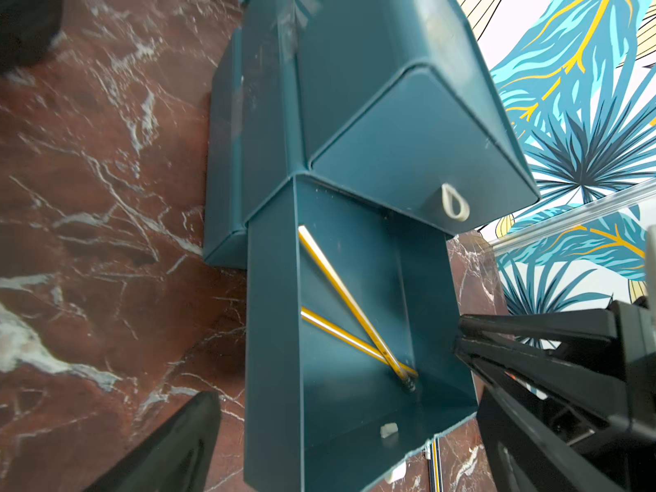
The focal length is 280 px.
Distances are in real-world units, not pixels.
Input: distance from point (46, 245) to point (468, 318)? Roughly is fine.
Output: approx. 28 centimeters
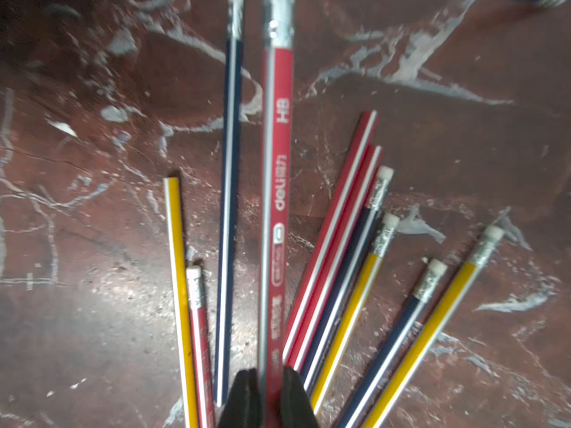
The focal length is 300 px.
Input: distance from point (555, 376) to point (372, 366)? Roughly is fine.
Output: approx. 9 centimeters
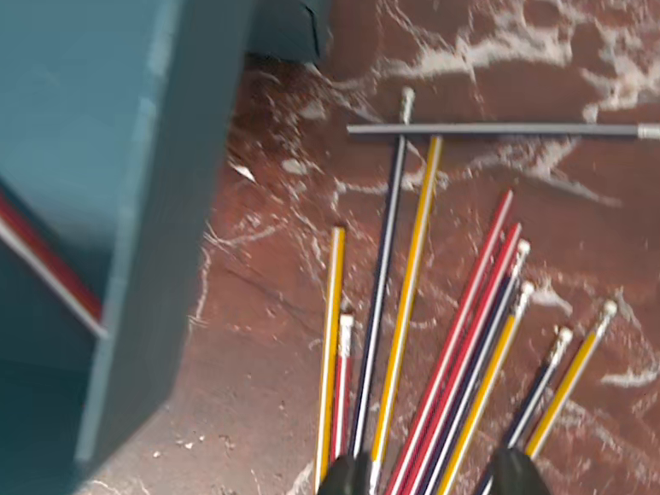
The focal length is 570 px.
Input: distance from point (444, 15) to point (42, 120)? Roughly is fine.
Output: approx. 23 centimeters
